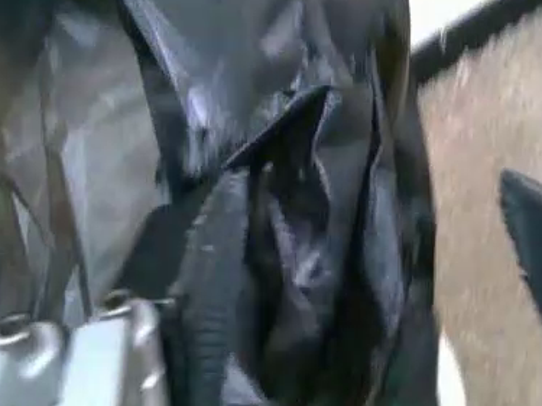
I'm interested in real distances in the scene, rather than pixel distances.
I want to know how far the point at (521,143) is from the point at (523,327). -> 163 millimeters
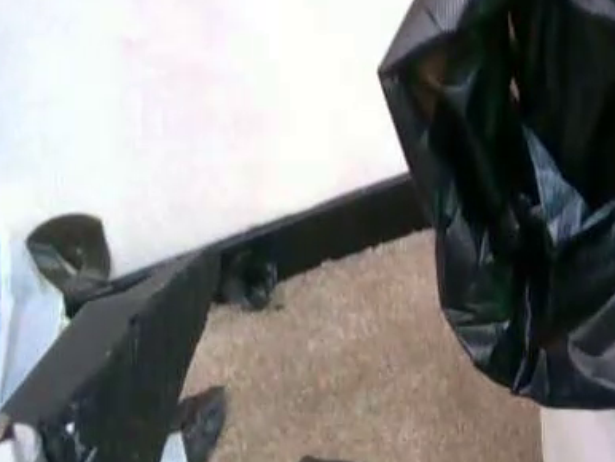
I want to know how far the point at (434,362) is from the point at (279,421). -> 130 millimeters
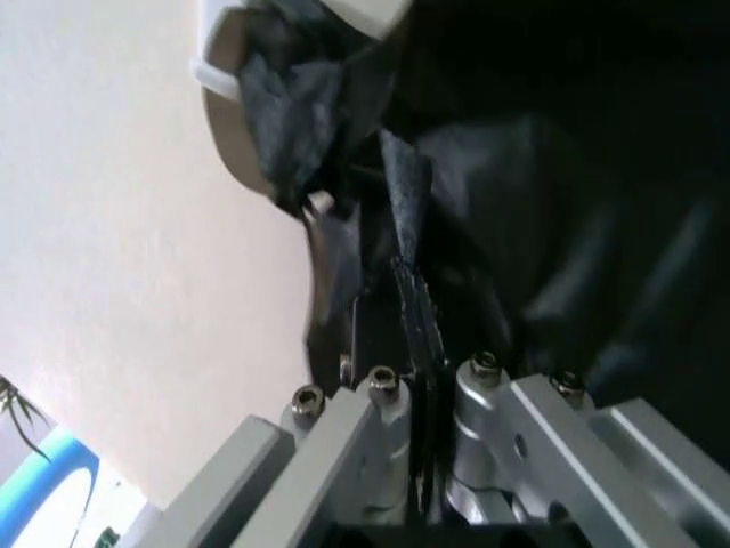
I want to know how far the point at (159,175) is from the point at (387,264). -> 173 millimeters
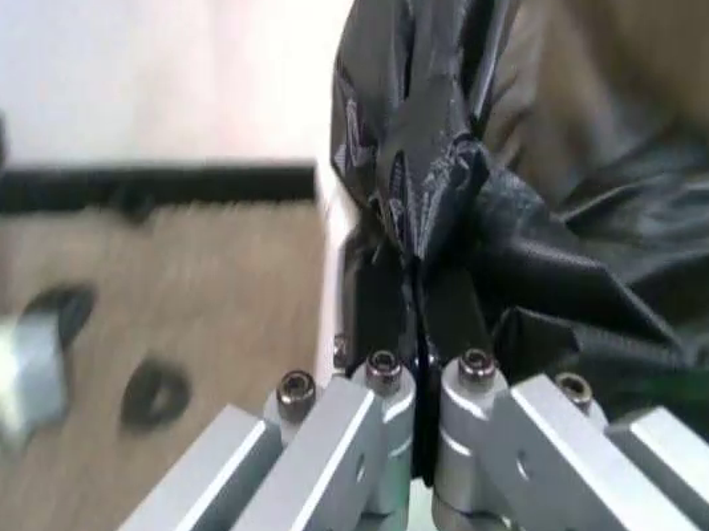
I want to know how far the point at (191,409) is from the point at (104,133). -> 265 millimeters
